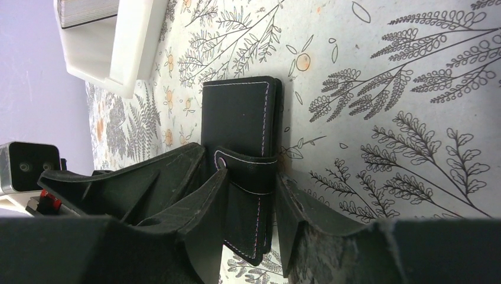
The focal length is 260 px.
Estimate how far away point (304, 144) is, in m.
0.136
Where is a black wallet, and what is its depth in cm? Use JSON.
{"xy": [240, 100], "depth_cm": 15.0}
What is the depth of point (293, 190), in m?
0.107
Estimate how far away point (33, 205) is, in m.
0.179
